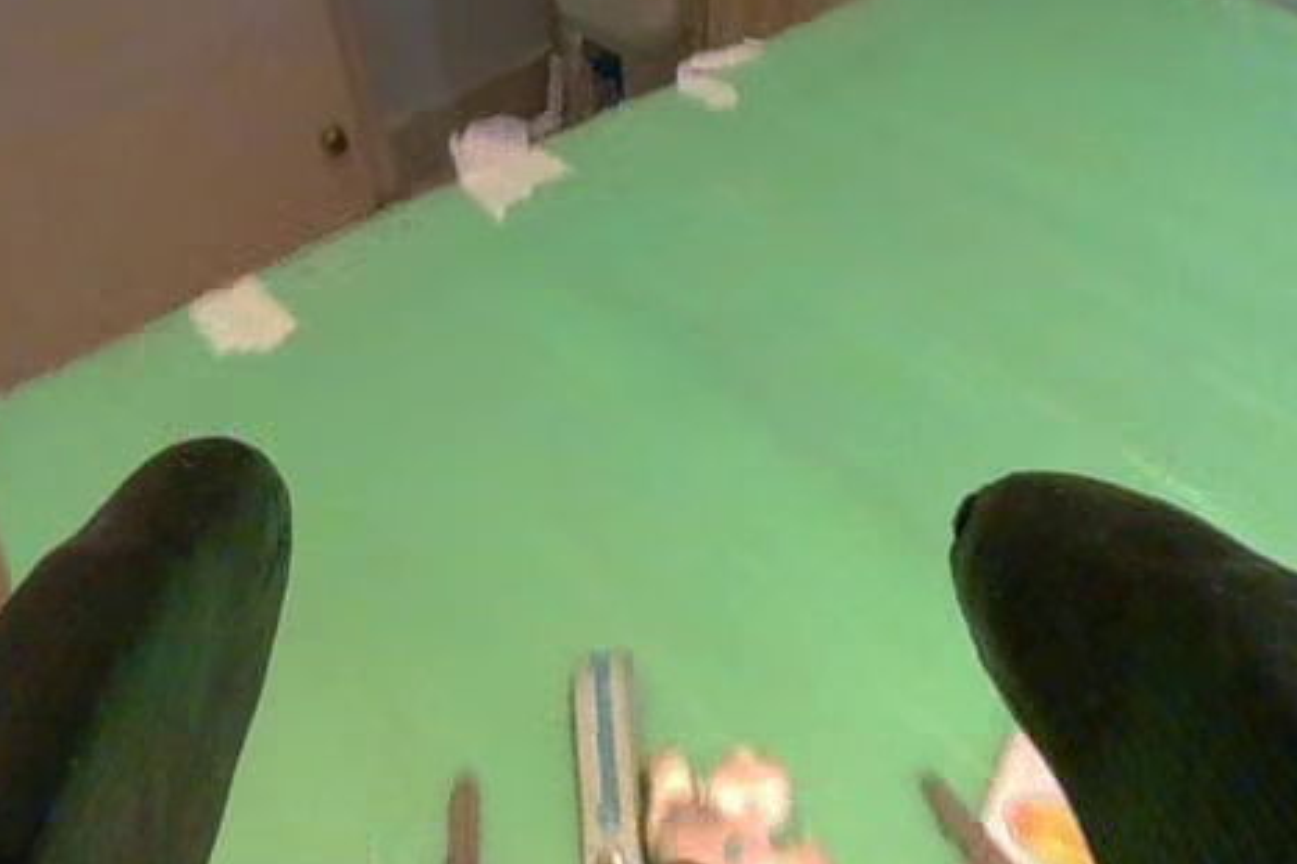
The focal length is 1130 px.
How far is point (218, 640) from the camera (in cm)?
8.6
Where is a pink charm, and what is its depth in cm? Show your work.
Location: (720, 826)
Opposite edges: (661, 862), (790, 798)
Span in pixels = sqrt((790 - 661)^2 + (862 - 798)^2) = 144 px
Real span: about 3.4 cm
Distance = focal length * real span / span in pixels = 1130 * 3.4 / 144 = 26.7 cm
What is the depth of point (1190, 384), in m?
0.373
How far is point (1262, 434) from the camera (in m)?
0.355
